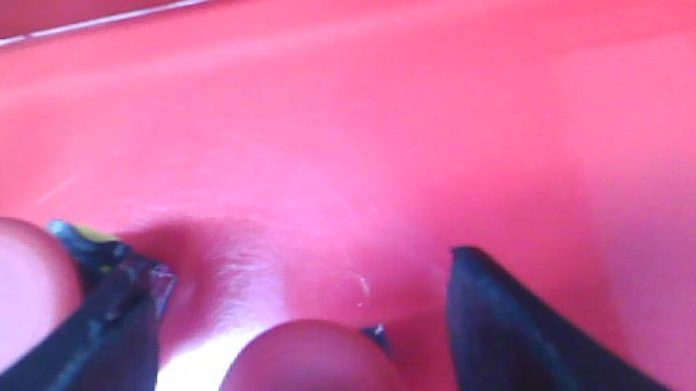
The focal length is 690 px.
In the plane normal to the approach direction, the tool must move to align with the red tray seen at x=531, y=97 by 7 cm right and 0 cm up.
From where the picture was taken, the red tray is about 22 cm away.
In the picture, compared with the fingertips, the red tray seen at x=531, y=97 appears higher.
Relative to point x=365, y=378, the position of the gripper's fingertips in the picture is higher.
